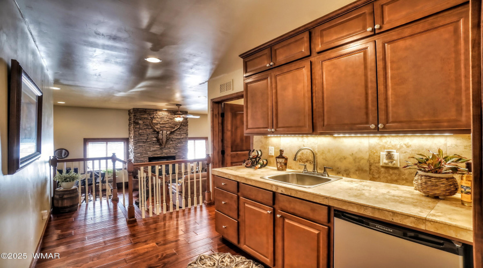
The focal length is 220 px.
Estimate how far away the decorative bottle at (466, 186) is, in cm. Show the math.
Endpoints: (466, 162), (466, 206)
Real size ≈ 25.0 cm
Size in pixels = 206 - 162 = 44 px
Distance = focal length × real size / size in pixels = 220 × 25.0 / 44 = 125.0 cm
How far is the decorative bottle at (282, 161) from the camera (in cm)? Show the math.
Endpoints: (281, 148), (281, 170)
Real size ≈ 25.4 cm
Size in pixels = 170 - 148 = 22 px
Distance = focal length × real size / size in pixels = 220 × 25.4 / 22 = 254.0 cm
